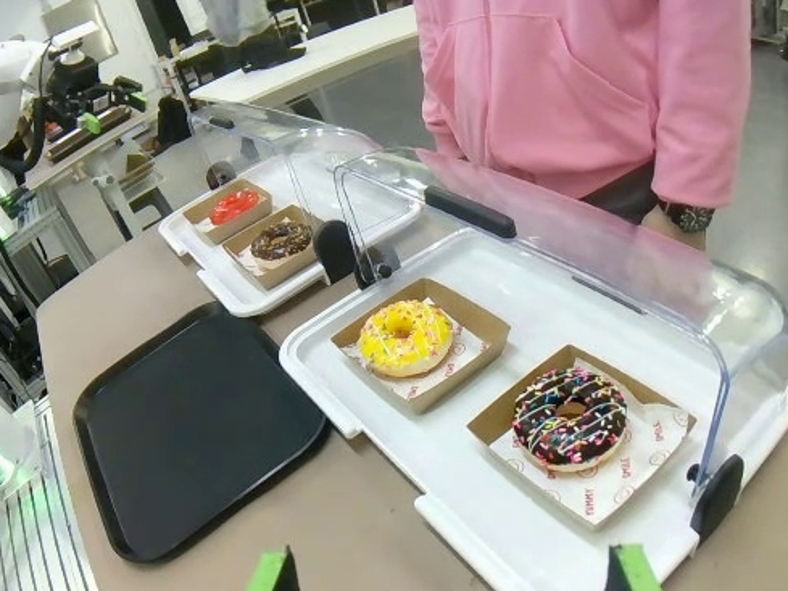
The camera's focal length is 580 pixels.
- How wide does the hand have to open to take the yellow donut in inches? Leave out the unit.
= 3.6
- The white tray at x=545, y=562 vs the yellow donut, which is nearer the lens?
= white tray
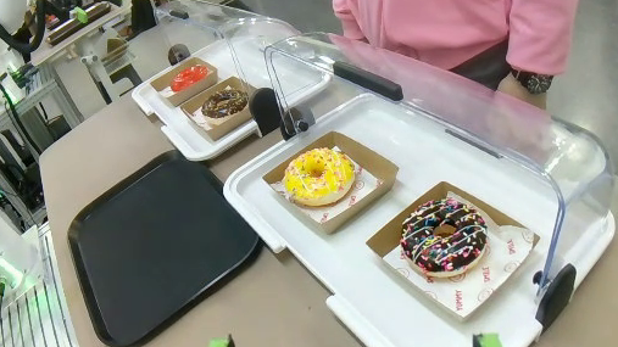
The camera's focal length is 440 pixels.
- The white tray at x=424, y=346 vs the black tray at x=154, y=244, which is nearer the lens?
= white tray
